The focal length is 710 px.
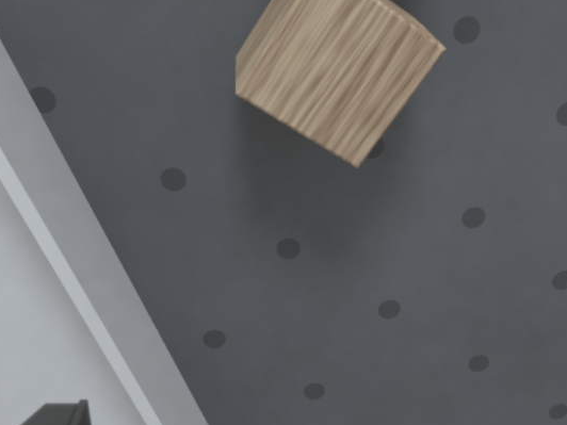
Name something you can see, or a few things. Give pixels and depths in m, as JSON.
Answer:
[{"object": "cube", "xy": [335, 61], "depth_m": 0.180}]

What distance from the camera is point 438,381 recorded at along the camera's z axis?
280 millimetres

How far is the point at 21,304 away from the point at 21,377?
0.03 m

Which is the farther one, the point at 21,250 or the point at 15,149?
the point at 21,250

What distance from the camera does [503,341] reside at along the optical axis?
0.27 m

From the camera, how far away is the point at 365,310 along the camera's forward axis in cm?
26.2

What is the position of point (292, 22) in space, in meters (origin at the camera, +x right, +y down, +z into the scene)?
(0.002, -0.046, 0.175)

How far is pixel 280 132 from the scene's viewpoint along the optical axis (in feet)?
0.75

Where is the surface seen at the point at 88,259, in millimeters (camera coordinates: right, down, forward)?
(-60, 14, 221)

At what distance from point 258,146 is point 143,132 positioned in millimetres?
36

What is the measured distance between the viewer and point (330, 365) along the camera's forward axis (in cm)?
27.3

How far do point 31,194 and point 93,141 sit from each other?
36mm

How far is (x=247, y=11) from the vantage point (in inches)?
8.32

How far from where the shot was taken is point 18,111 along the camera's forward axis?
0.21 metres

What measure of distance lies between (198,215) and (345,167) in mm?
52

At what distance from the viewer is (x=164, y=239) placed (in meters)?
0.24
